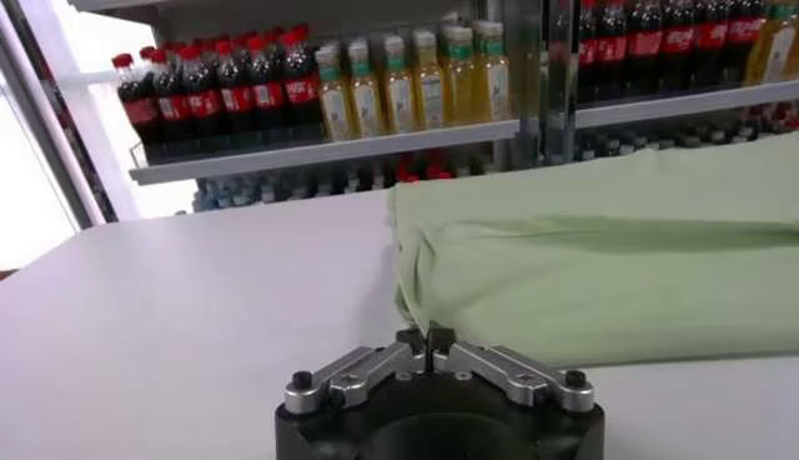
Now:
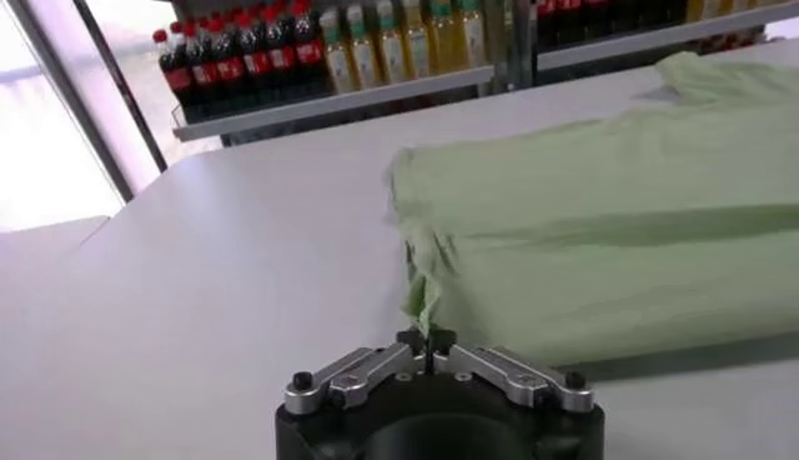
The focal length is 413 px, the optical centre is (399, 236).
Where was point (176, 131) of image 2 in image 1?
[134, 173]
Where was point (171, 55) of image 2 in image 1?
[134, 83]
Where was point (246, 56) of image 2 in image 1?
[224, 91]
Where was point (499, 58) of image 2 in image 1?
[528, 112]
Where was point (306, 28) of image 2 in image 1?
[299, 62]
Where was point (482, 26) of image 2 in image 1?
[508, 74]
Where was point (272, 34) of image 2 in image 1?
[258, 66]
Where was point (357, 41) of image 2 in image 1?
[359, 82]
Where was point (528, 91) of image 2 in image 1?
[600, 167]
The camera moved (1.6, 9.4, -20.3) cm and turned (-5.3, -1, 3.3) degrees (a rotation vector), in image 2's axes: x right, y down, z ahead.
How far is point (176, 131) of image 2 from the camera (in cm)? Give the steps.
Match in image 1: (134, 173)
Lens distortion: small
Corrected for the turn = (134, 173) rotated by (5.3, 1, -3.3) degrees = (135, 150)
Parallax in x = 135 - 176 = -41 px
Pixels from centre = 135 - 399 = -264 px
Depth = (focal length * move right - pixels from centre * move ahead) / parallax = (413 * 1.6 - (-264) * (-20.3)) / (-41) = (660.8 - 5359.2) / (-41) = -4698.4 / (-41) = 114.6 cm
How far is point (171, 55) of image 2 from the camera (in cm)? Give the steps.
Match in image 1: (134, 83)
Lens distortion: small
Corrected for the turn = (134, 83) rotated by (5.3, 1, -3.3) degrees = (125, 56)
Parallax in x = 125 - 171 = -46 px
Pixels from centre = 125 - 399 = -274 px
Depth = (focal length * move right - pixels from centre * move ahead) / parallax = (413 * 1.6 - (-274) * (-20.3)) / (-46) = (660.8 - 5562.2) / (-46) = -4901.4 / (-46) = 106.6 cm
